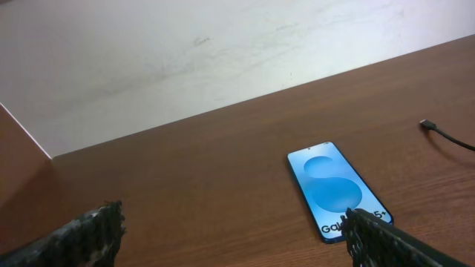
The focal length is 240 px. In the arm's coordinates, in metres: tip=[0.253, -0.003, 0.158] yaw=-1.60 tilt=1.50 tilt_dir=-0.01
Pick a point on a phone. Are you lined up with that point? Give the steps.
Phone: at (337, 191)
Where the gripper would land if lowered straight down: below the image
Error right in the image ≈ 0.078 m
Error up in the image ≈ 0.152 m
Image right, in the arm's axes = (cos(yaw), sin(yaw)) = (cos(-1.60), sin(-1.60)) = (-0.029, -1.000)
Image up, in the arm's axes = (-sin(yaw), cos(yaw)) = (1.000, -0.029)
Move = error right × image right + error up × image up = 0.078 × (-0.029, -1.000) + 0.152 × (1.000, -0.029) = (0.150, -0.082) m
Goal = tip + move = (0.253, -0.003) + (0.150, -0.082) = (0.403, -0.085) m
Length of the move = √(0.150² + (-0.082)²) = 0.171 m
Lined up (within 0.02 m)? 0.171 ≥ 0.02, so no
